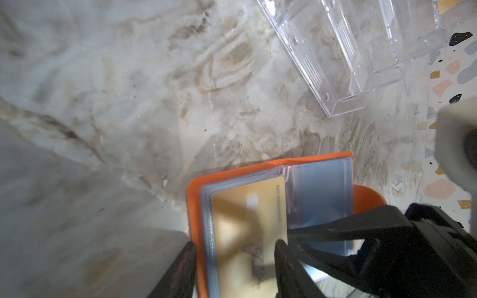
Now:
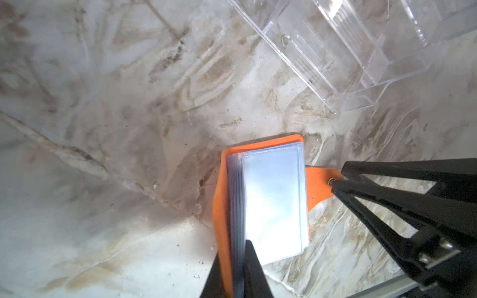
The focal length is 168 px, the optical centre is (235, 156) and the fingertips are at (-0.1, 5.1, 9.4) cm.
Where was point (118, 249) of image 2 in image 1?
[105, 282]
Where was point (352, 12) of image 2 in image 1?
[347, 27]
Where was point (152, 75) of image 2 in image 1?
[172, 40]
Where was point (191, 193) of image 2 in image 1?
[208, 192]
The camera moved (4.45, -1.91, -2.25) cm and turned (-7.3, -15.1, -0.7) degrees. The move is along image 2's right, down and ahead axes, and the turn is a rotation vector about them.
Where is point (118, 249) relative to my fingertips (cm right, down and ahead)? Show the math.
Same point in image 1: (105, 282)
Lens distortion: small
Corrected for the turn = (105, 282) rotated by (7.3, 15.1, 0.7) degrees = (170, 236)
Shift in x = 170 - 118 = 52 px
Pixels from centre = 170 - 235 = -65 px
Depth = (focal length × move right - pixels from centre × move ahead) / shift = (168 × 4.45 - (-65) × (-2.25)) / 52 = (747.6 - 146.25) / 52 = 601.35 / 52 = 11.6 cm
Right of the camera ≈ -8.1 cm
Down from the camera ≈ 6.0 cm
From the fingertips = (right, down, depth) - fingertips = (-8.1, 6.0, 11.6) - (-0.1, 5.1, 9.4) = (-8.0, 0.9, 2.2) cm
Between the fingers? no
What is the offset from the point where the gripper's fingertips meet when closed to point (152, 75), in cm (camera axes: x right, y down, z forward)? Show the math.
Same point in image 1: (172, 40)
Lens distortion: small
Corrected for the turn = (172, 40) rotated by (7.3, 15.1, 0.7) degrees = (217, 14)
Shift in x = 217 - 152 = 65 px
Pixels from centre = 217 - 235 = -18 px
Depth = (focal length × move right - pixels from centre × move ahead) / shift = (168 × 4.45 - (-18) × (-2.25)) / 65 = (747.6 - 40.5) / 65 = 707.1 / 65 = 10.9 cm
Right of the camera ≈ -5.4 cm
Down from the camera ≈ -4.9 cm
From the fingertips = (right, down, depth) - fingertips = (-5.4, -4.9, 10.9) - (-0.1, 5.1, 9.4) = (-5.3, -10.0, 1.5) cm
Between the fingers? no
